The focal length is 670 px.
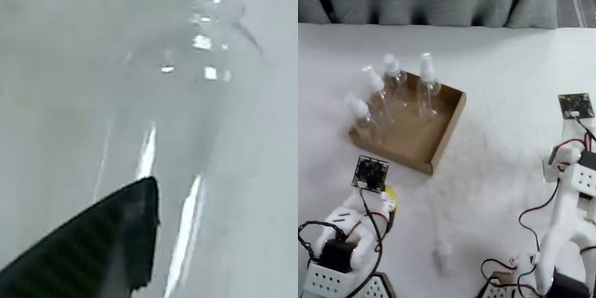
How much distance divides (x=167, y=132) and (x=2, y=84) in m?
0.051

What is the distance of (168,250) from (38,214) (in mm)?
42

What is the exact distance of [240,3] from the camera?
20.6 centimetres

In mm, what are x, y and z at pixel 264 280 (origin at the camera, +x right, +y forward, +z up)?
(37, 217, -42)

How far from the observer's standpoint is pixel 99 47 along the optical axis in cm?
20.5

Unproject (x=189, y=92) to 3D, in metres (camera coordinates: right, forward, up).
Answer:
(0.013, 0.208, 0.018)

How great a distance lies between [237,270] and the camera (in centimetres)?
21.6

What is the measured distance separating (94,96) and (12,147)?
0.029 meters

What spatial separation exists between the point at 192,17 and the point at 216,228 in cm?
6.7

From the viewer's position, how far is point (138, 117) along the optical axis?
20.8 cm

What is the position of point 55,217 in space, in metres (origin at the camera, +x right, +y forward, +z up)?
(-0.028, 0.209, -0.021)

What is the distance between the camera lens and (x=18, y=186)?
0.208 meters

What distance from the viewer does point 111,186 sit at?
21.0 centimetres

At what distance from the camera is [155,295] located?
21.5 centimetres

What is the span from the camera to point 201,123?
0.210 metres

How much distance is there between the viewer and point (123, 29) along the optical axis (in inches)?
8.05
